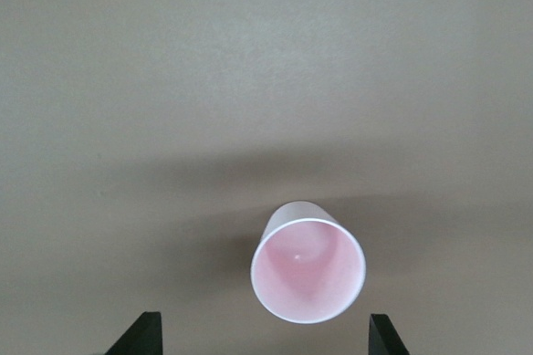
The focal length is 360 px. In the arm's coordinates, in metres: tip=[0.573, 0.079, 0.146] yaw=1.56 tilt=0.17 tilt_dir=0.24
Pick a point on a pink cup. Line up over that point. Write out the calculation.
Pink cup: pixel (308, 271)
Going straight down, the gripper lands at: (269, 217)
Offset right in the image ≈ 0.030 m
Offset up in the image ≈ -0.044 m
Image right, in the arm's axes = (cos(yaw), sin(yaw)) = (cos(1.56), sin(1.56)) = (0.011, 1.000)
Image up, in the arm's axes = (-sin(yaw), cos(yaw)) = (-1.000, 0.011)
Move = offset right * image right + offset up * image up = 0.030 * (0.011, 1.000) + (-0.044) * (-1.000, 0.011) = (0.044, 0.030) m
Target = tip + move = (0.573, 0.079) + (0.044, 0.030) = (0.617, 0.109) m
Length of the move = sqrt(0.044^2 + 0.030^2) = 0.053 m
Lined up already (within 0.02 m)? 0.053 >= 0.02, so no
